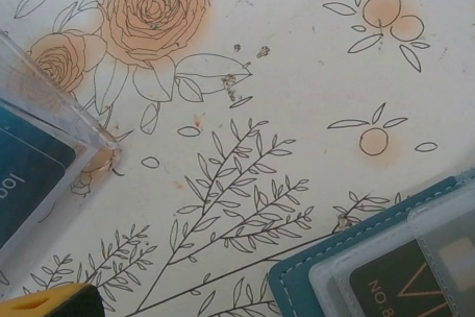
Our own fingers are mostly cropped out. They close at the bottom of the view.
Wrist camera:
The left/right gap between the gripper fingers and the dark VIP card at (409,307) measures 1.1in right.
